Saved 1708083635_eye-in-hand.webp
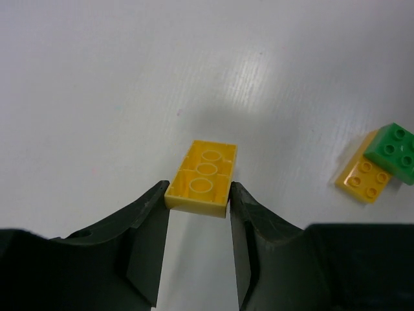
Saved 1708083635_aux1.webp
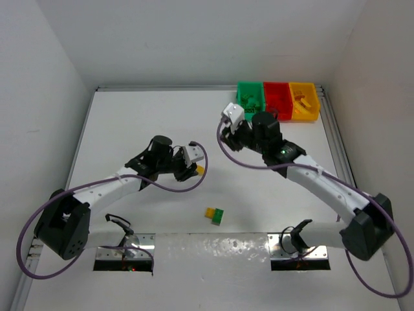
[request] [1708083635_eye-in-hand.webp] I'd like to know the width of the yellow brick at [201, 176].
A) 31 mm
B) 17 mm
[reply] A)
